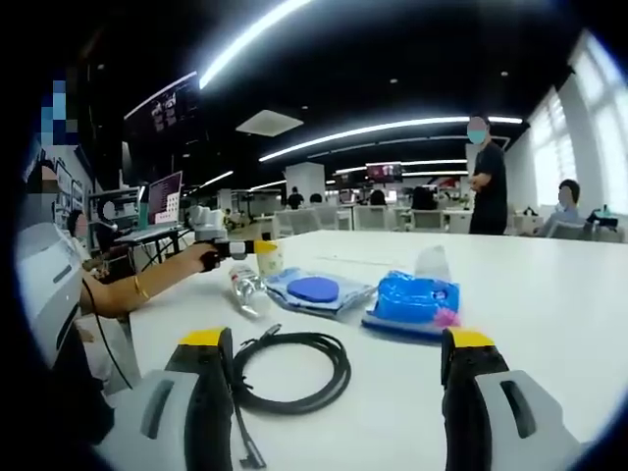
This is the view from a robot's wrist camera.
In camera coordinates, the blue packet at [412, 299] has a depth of 24 centimeters.
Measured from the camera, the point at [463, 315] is 26 centimeters away.
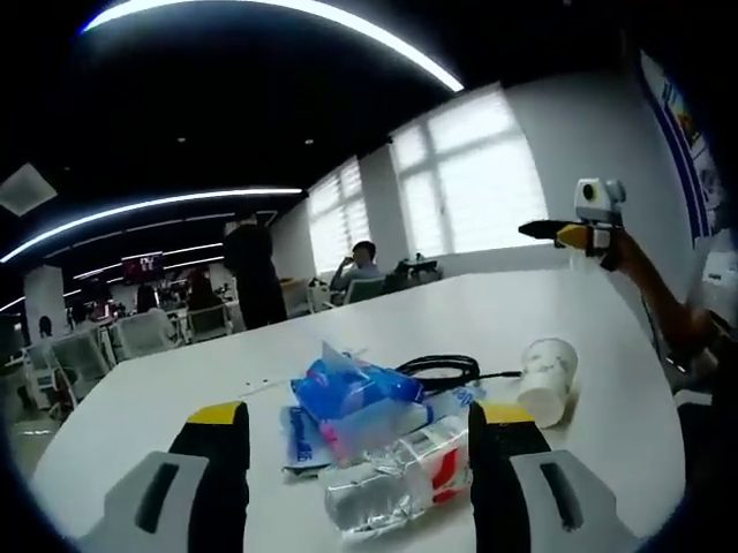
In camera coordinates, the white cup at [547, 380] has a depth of 17 centimeters.
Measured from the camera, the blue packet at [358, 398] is 20 centimeters away.
